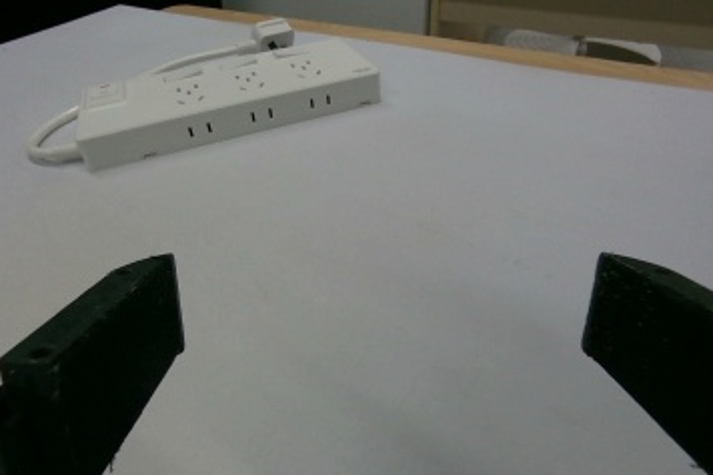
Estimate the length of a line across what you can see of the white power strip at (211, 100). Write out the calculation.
Real size ≈ 20.8 cm
Edge pixels: (77, 132), (370, 63)
Size in the image = √((370 - 77)² + (132 - 63)²) = 301 px
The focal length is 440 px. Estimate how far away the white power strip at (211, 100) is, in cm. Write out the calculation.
Depth = focal length · real size / size in the image = 440 · 20.8 / 301 = 30.4 cm
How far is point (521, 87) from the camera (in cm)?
34.0
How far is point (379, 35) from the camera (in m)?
0.51
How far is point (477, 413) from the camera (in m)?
0.15
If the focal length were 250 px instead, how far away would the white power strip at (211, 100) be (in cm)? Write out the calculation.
Depth = focal length · real size / size in the image = 250 · 20.8 / 301 = 17.3 cm
